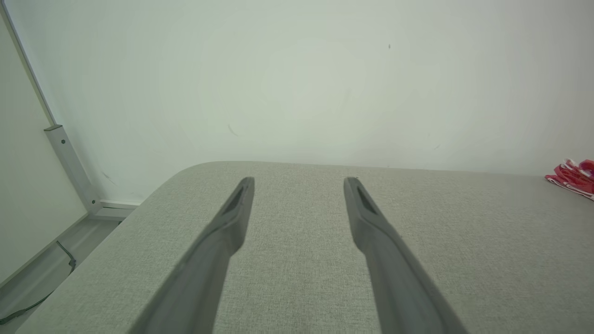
Which is further into the scene, the metal frame post at (70, 167) or the spot at pixel (422, 56)? metal frame post at (70, 167)
Which is further into the scene, the spot at pixel (282, 158) or the spot at pixel (478, 248)? spot at pixel (282, 158)
Which is further into the scene, the spot at pixel (117, 125) or the spot at pixel (471, 252)? spot at pixel (117, 125)
Compute the depth of the spot at pixel (77, 173) in camera coordinates. Report lengths in metres. Leave out the unit. 0.673
